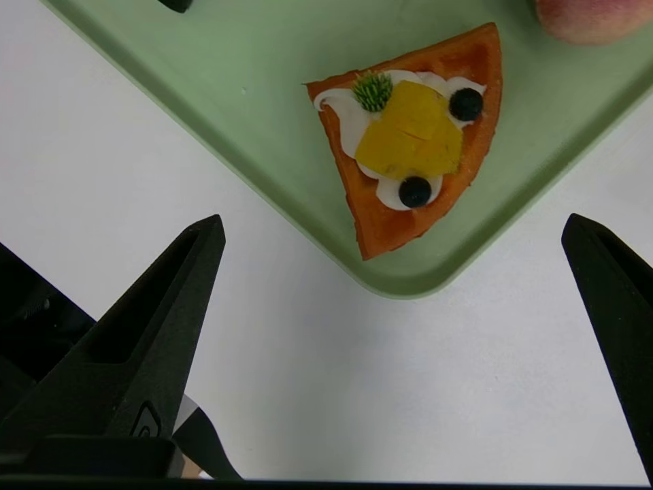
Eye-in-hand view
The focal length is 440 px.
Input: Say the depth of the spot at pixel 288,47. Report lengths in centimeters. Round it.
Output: Around 22 centimeters
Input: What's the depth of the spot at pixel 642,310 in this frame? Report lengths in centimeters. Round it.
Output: Around 8 centimeters
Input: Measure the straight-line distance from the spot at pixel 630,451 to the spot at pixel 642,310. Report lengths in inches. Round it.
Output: Around 9 inches
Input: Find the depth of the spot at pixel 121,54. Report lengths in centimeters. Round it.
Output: Around 24 centimeters
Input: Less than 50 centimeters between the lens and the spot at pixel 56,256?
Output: Yes
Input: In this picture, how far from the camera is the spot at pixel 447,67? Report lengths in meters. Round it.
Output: Around 0.18 meters
